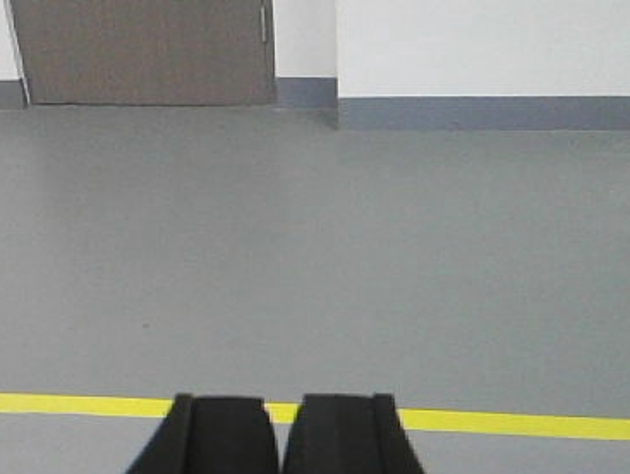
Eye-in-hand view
> I'd like to know which is nearer the camera: point (510, 430) or point (551, 191).
point (510, 430)
> I'd like to know which is nearer the camera: point (376, 263) or point (424, 385).
point (424, 385)
> I'd like to know which is nearer the camera: point (440, 194) or point (52, 16).
point (440, 194)
> Does point (163, 351) fall at a range of less than 0.97 m from the camera? Answer yes or no.
no
> I need the actual distance from point (376, 263) to point (52, 16), not the on-screen one.
1.63 m
